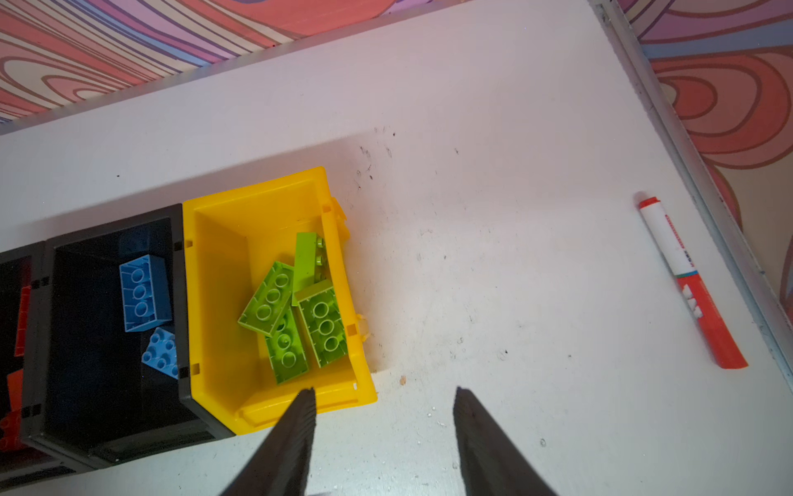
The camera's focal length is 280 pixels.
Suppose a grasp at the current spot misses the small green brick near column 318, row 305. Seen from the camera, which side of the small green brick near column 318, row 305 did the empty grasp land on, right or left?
Right

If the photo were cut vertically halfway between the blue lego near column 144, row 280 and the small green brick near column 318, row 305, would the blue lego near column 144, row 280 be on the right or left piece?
Left

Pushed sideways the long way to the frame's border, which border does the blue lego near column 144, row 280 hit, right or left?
Right

